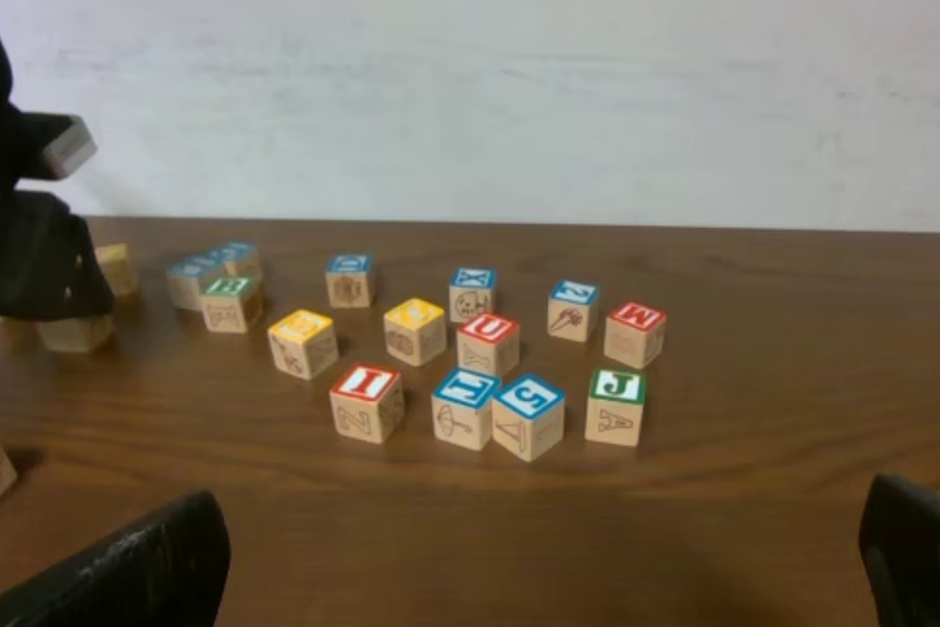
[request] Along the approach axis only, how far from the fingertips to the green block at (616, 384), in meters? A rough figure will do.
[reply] 0.23
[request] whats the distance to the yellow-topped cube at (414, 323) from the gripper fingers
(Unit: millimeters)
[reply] 315
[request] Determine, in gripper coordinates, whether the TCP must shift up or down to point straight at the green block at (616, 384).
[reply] down
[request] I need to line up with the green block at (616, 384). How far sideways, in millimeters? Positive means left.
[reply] -46
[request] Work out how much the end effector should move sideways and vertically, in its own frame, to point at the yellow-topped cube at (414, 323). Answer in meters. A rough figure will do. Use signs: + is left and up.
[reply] 0.08, -0.10
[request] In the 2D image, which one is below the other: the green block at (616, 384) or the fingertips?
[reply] the fingertips
